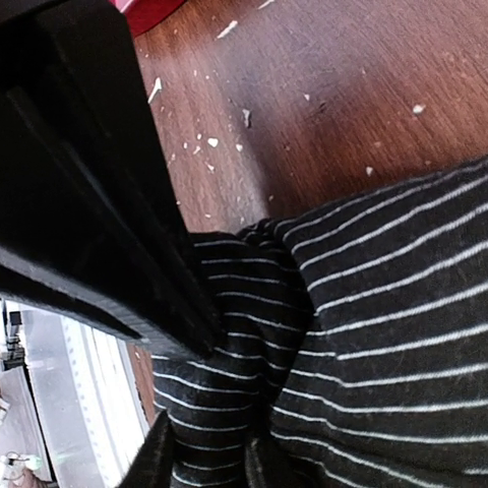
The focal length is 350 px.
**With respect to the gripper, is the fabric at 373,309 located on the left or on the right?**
right

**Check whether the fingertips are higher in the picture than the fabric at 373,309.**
no

